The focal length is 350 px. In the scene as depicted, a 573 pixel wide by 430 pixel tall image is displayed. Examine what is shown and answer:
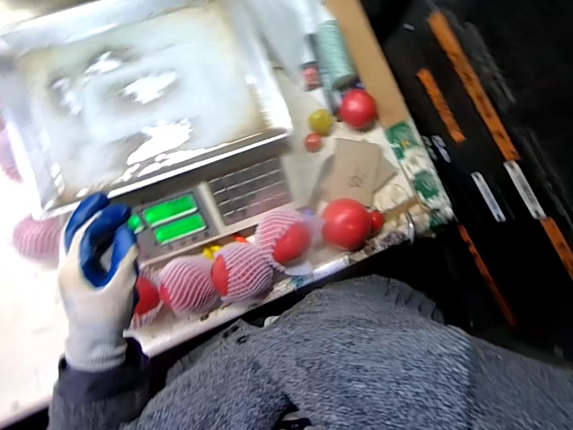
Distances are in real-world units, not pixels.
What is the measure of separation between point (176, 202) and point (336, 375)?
0.373 meters

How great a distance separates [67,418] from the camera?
0.329 m

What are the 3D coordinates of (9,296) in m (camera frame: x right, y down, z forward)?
(-0.437, 0.128, 0.559)

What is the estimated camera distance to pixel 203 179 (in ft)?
1.658

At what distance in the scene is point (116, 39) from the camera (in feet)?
1.621

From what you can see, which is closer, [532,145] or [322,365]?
[322,365]

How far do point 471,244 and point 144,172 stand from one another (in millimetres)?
573

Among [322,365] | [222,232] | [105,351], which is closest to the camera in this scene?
[322,365]

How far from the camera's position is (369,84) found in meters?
0.609

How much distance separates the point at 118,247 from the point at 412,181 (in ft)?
1.523

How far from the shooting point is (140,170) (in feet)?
1.576

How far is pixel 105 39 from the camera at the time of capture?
0.493 meters

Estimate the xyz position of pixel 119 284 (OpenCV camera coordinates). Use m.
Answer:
(-0.161, 0.067, 0.342)

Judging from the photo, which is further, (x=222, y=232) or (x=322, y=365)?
(x=222, y=232)

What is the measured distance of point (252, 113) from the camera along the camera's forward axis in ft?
1.625

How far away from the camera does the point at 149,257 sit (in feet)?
1.793

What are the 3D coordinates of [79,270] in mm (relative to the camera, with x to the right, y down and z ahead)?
(-194, 52, 332)

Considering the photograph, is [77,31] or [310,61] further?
[310,61]

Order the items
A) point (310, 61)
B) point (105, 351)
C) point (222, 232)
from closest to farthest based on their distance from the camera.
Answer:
point (105, 351)
point (222, 232)
point (310, 61)

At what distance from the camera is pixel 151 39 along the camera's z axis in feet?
1.623

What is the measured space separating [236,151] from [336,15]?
1.082ft

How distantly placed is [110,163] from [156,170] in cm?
6.4

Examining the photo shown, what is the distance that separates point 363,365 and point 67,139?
47.2cm
